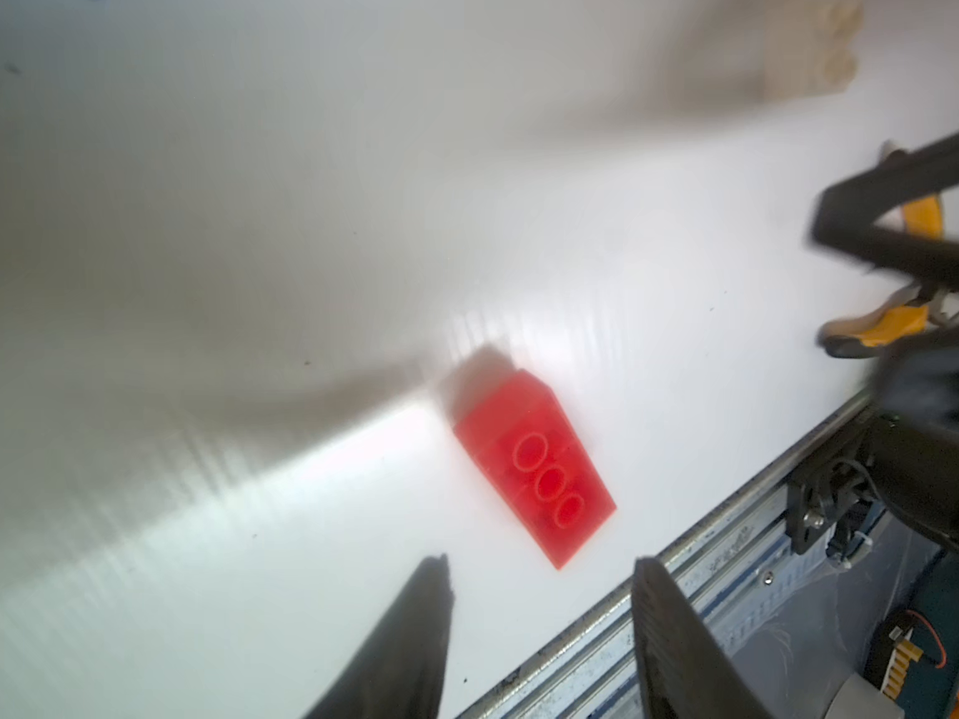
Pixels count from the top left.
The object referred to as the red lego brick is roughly 61 mm long.
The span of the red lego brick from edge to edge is 30 mm.
